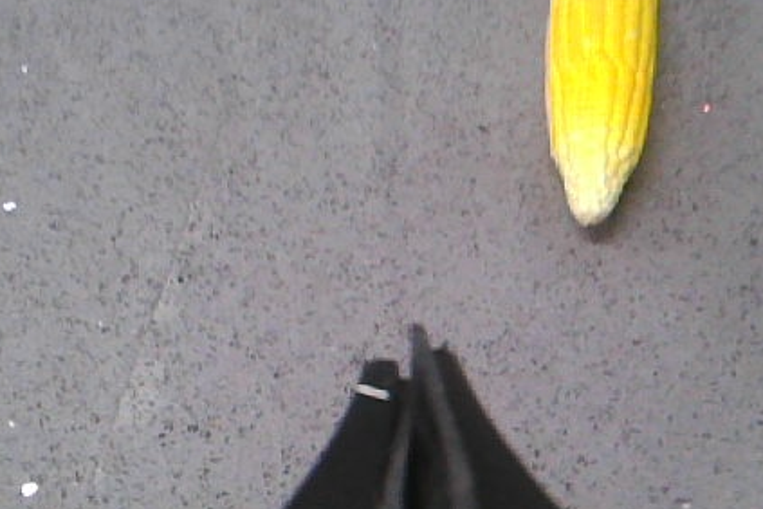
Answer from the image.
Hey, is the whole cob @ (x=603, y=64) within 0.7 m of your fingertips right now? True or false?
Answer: true
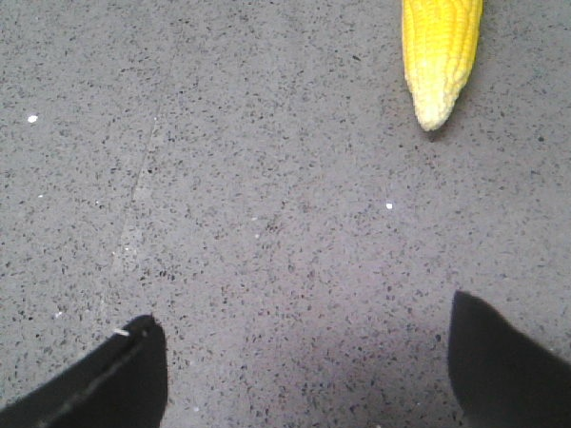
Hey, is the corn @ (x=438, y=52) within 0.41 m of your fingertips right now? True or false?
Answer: true
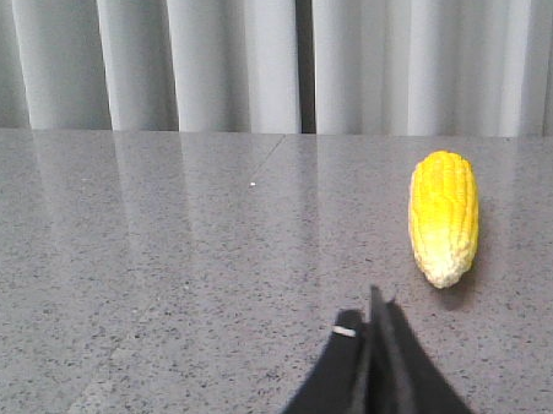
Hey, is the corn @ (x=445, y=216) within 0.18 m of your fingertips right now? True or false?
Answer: false
